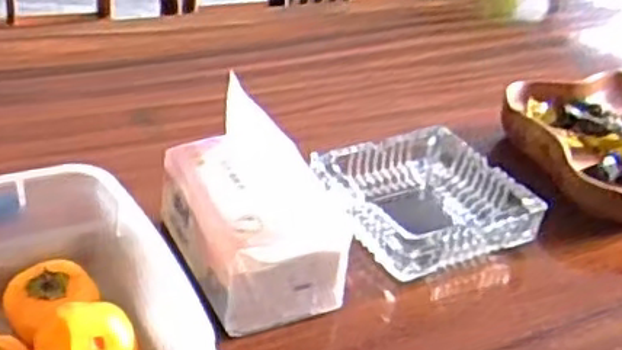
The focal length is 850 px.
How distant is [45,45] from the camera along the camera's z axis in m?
1.042

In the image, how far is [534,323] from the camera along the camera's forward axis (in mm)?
668

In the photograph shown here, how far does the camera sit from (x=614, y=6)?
106.95 inches

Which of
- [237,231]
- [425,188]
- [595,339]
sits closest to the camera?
[237,231]

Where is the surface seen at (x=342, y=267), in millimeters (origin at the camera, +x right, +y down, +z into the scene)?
(22, 69, 625)

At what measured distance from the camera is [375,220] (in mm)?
695

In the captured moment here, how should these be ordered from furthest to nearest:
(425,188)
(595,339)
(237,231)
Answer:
(425,188) > (595,339) > (237,231)

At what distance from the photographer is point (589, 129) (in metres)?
0.885

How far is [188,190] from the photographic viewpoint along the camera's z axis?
0.641m

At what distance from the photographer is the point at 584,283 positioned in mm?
743

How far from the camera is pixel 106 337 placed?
52.2cm

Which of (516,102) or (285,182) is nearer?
(285,182)

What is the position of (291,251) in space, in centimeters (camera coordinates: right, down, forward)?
(-1.5, 5.5, 59.9)

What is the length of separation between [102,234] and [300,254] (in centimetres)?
14.3

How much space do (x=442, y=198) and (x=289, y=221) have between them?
0.250 meters

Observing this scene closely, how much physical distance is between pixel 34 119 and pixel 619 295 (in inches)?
23.05

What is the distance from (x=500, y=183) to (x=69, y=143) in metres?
0.419

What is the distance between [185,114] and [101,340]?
420 mm

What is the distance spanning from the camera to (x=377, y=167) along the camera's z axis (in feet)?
2.593

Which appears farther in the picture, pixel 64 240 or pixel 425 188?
pixel 425 188

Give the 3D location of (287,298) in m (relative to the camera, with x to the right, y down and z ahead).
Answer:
(-0.018, 0.090, 0.613)

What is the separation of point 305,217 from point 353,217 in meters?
0.100

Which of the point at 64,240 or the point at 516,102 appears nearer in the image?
the point at 64,240
